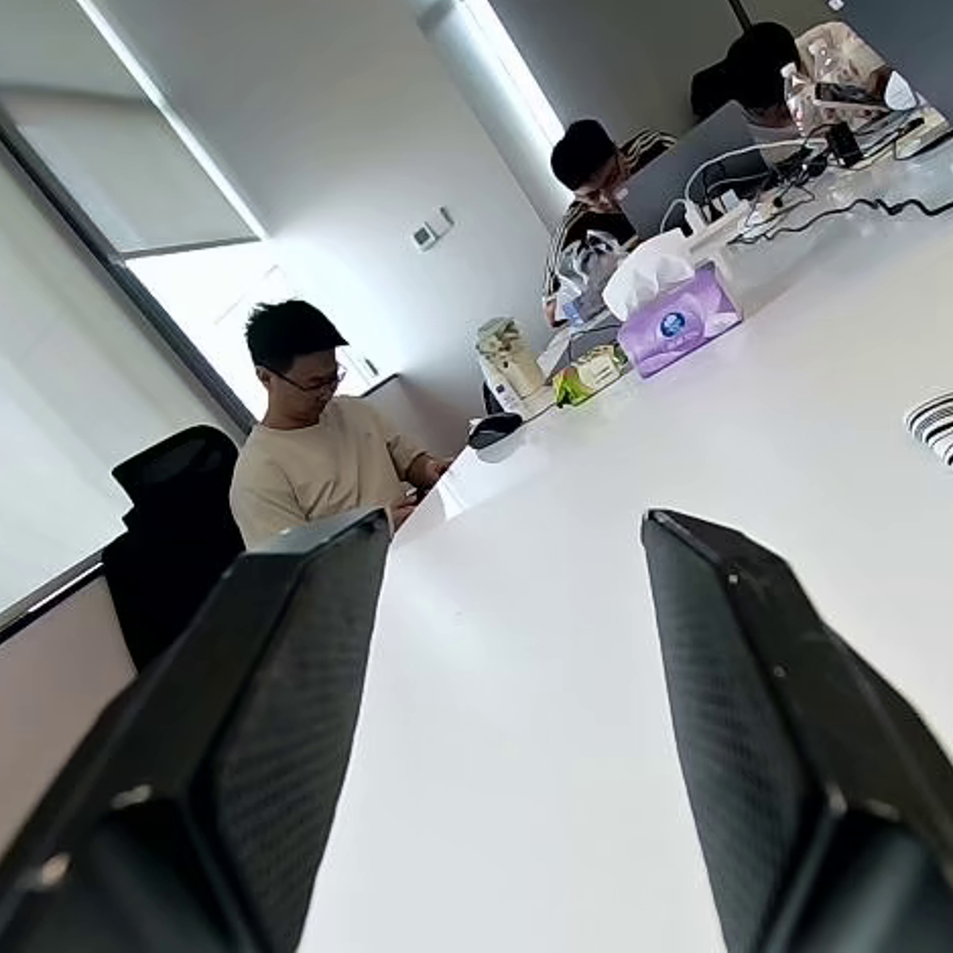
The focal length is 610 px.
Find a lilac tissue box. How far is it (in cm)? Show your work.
Pixel: (689, 313)
Opposite edges: (625, 352), (725, 293)
Size in the image = sqrt((725 - 625)**2 + (352 - 293)**2) = 116 px
Real size ~ 12.2 cm
Depth = focal length * real size / size in the image = 610 * 12.2 / 116 = 64.2 cm
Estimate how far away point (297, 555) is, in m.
0.075
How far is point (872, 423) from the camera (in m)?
0.319
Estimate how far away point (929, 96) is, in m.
0.741
